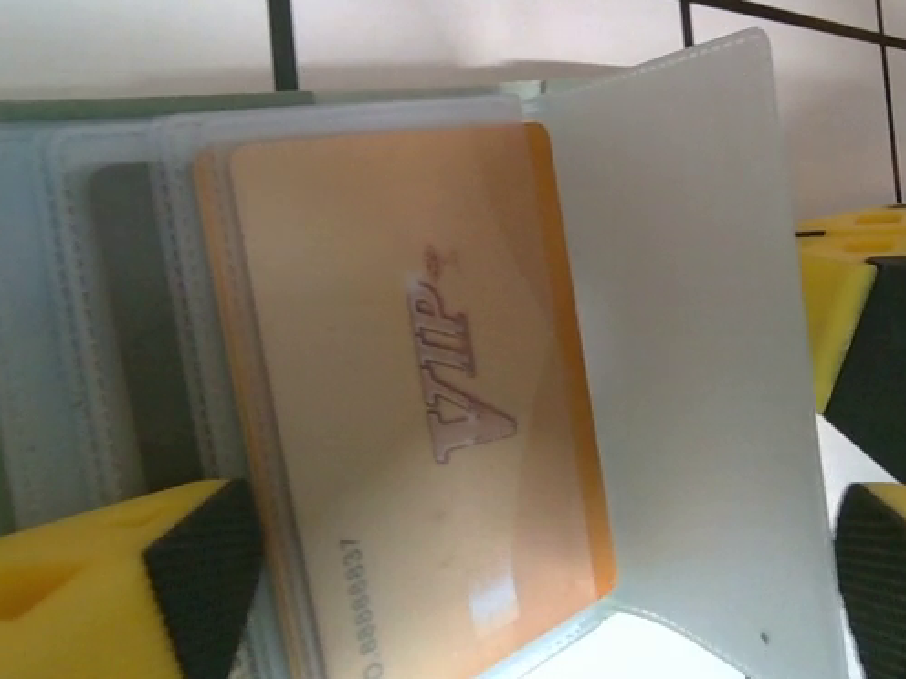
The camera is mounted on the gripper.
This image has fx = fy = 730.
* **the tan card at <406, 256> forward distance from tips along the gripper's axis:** 3 cm.
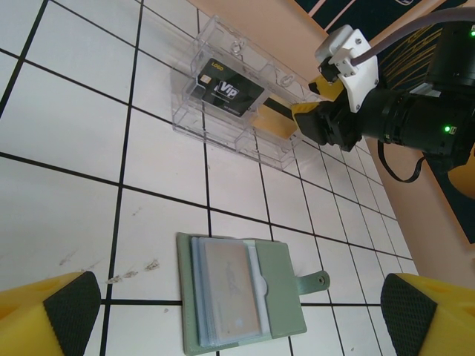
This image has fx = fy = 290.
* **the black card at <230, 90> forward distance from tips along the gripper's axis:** 31 cm.
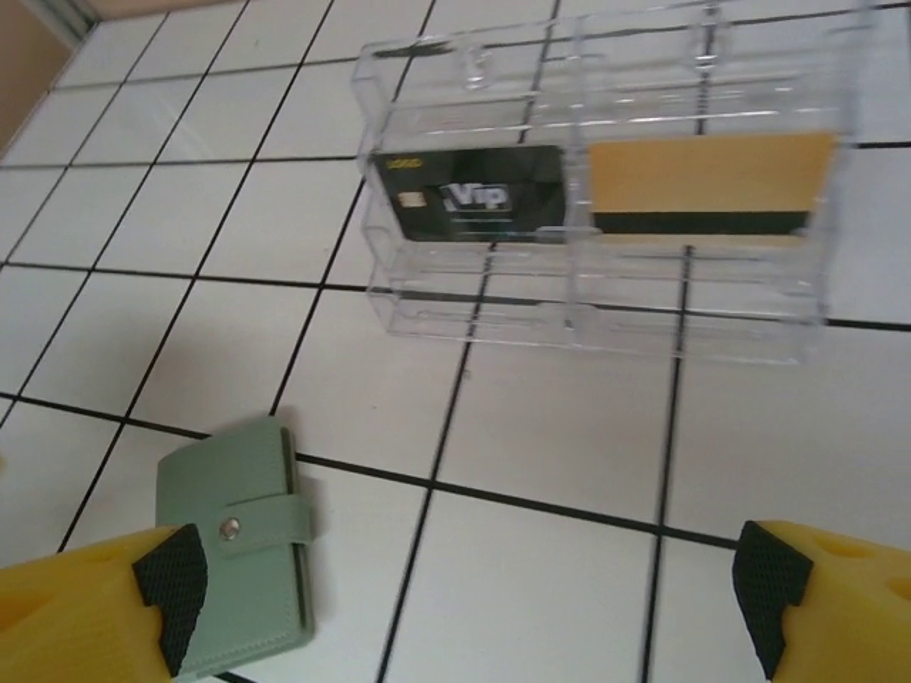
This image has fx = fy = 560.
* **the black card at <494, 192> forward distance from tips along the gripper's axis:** 19 cm.
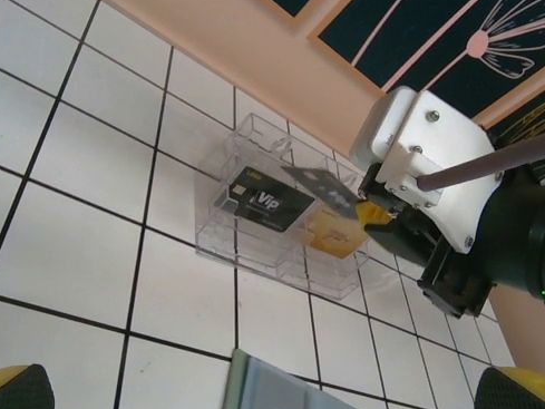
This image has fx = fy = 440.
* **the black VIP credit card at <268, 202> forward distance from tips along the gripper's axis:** 33 cm.
